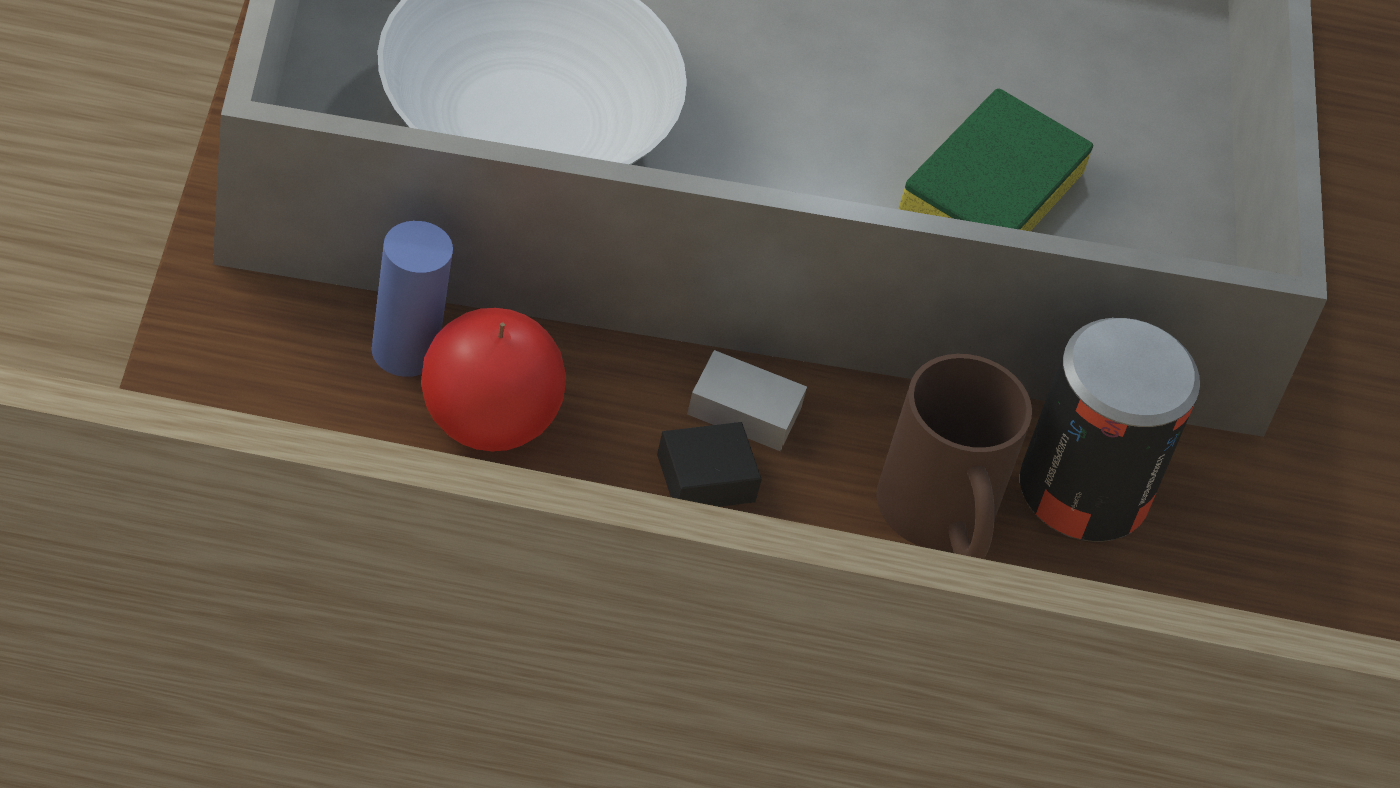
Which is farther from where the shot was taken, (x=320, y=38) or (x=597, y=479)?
(x=320, y=38)

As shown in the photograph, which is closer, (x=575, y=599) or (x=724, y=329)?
(x=575, y=599)

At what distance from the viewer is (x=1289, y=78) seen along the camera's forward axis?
1.856m

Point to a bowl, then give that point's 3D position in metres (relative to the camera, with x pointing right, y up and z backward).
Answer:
[536,73], at (-0.097, 0.190, -1.918)

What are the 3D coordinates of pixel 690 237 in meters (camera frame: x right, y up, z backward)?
(-0.005, 0.085, -1.747)

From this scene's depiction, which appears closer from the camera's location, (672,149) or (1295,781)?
(1295,781)

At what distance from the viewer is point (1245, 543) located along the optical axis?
1782mm

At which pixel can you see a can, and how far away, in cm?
[1108,429], 169.0 cm

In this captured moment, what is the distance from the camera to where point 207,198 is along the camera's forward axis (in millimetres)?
1826

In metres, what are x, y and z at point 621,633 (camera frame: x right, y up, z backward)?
(-0.034, -0.103, -1.389)

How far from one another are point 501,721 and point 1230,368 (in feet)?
1.763

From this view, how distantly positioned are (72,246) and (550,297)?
1090 millimetres

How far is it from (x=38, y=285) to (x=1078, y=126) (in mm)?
1115

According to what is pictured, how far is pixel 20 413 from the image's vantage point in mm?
1327

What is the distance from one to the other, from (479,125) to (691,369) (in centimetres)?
20.7

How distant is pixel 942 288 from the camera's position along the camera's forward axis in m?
1.761

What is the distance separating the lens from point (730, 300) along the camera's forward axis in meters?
1.783

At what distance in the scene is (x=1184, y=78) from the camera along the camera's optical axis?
200.7cm

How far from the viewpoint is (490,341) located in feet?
5.572
